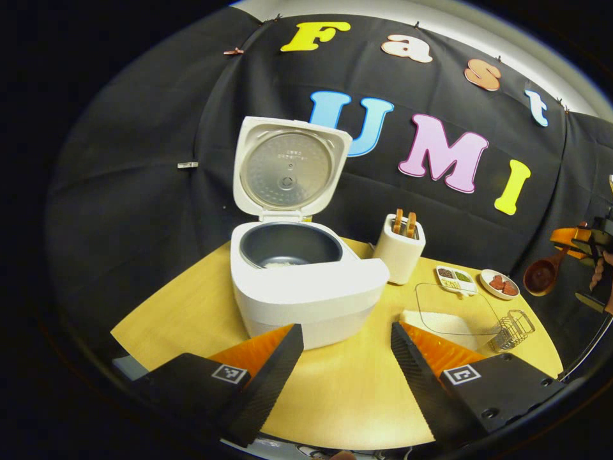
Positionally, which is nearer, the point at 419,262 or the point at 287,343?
the point at 287,343

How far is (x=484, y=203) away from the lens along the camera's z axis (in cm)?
61.7

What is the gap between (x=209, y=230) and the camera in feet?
3.045

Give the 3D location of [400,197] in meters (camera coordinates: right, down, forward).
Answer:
(0.363, -0.147, 0.726)

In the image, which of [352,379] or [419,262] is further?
[419,262]

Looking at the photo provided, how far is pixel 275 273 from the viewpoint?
0.822 ft

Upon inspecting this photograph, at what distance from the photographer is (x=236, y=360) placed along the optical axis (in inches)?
3.48

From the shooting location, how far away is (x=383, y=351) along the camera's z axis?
0.317 m

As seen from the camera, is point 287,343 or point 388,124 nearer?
point 287,343

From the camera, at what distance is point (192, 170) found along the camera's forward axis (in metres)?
0.799

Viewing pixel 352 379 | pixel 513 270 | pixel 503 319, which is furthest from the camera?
pixel 513 270

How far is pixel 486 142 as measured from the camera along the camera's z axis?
522mm

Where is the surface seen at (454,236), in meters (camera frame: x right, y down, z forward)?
(0.632, 0.031, 0.709)

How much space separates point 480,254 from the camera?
694 mm

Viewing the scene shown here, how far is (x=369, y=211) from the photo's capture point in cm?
77.8

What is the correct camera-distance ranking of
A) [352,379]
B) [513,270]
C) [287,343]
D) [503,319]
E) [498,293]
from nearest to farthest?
1. [287,343]
2. [352,379]
3. [503,319]
4. [498,293]
5. [513,270]

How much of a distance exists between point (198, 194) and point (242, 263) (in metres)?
0.707

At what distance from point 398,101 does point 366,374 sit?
0.962 meters

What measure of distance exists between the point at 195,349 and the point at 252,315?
0.195 meters

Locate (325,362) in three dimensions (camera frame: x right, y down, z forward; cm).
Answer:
(2.0, 26.9, 29.4)

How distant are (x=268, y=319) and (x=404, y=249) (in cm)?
40.2

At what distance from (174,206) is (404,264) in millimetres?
935

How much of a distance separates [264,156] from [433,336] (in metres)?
0.424
